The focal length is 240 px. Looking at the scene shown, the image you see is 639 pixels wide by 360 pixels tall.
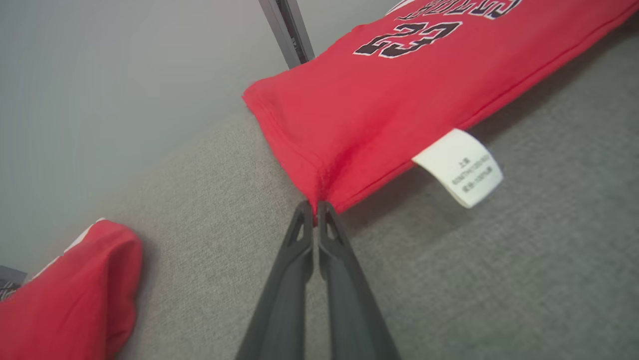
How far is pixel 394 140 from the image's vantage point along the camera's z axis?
0.142m

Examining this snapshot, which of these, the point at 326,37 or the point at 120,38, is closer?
the point at 120,38

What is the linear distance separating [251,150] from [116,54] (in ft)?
1.350

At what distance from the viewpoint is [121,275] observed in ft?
0.521

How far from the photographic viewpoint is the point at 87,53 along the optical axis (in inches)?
15.83

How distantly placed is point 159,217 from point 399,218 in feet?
0.678

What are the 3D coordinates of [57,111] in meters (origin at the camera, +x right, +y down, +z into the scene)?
(-0.497, -0.151, 0.437)

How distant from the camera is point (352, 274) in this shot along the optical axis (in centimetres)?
6.8

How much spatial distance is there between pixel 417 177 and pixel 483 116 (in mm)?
50

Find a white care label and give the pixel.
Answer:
[460, 167]

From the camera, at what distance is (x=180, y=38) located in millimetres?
442

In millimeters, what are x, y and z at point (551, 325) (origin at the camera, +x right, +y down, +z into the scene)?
(97, 56, 95)

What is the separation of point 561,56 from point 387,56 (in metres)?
0.121

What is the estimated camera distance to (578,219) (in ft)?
0.362

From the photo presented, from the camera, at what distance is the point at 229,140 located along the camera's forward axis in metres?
0.263

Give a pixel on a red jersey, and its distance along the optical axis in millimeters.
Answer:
(400, 90), 170 millimeters

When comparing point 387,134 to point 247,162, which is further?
point 247,162

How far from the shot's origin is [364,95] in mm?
182

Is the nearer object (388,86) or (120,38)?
(388,86)
